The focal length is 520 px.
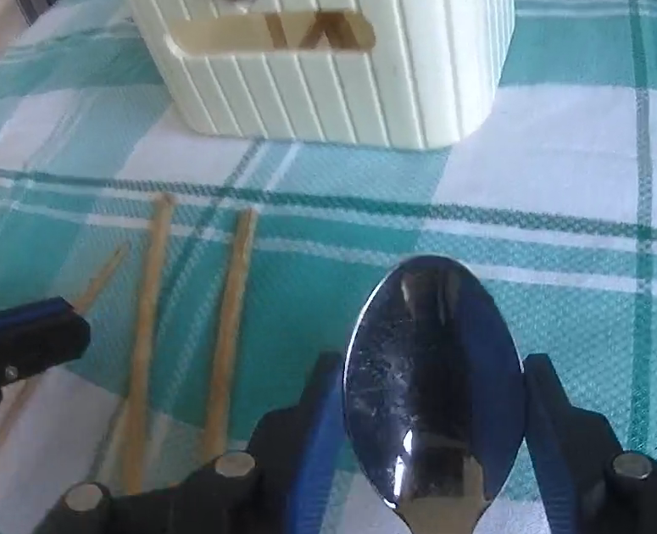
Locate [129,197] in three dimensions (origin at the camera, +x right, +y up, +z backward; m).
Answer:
(-0.099, 0.032, -0.243)

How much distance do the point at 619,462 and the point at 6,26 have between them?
1.179m

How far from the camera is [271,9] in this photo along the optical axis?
0.560 ft

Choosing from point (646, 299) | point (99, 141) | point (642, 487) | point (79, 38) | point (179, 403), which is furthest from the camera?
point (79, 38)

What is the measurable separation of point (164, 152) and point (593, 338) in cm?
21.5

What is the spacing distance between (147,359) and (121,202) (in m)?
0.093

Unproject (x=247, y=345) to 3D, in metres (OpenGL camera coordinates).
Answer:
(-0.028, -0.027, -0.177)

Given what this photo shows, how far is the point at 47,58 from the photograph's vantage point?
403 mm

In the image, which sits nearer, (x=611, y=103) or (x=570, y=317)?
(x=570, y=317)

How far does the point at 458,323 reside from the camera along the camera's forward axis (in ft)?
0.351

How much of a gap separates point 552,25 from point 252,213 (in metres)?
0.180

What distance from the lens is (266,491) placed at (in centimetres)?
8.0

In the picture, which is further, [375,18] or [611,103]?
[611,103]

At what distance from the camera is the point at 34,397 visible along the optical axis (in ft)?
0.623

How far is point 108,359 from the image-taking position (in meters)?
0.190

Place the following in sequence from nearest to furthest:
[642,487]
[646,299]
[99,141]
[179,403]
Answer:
[642,487]
[646,299]
[179,403]
[99,141]

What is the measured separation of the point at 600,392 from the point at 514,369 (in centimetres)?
5.0

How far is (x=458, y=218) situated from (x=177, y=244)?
0.115m

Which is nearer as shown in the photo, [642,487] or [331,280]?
[642,487]

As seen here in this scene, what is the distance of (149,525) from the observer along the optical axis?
7.5 centimetres

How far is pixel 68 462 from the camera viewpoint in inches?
6.66

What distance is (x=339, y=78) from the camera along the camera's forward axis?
189 millimetres

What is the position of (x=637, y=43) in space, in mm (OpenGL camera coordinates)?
(150, 111, -207)
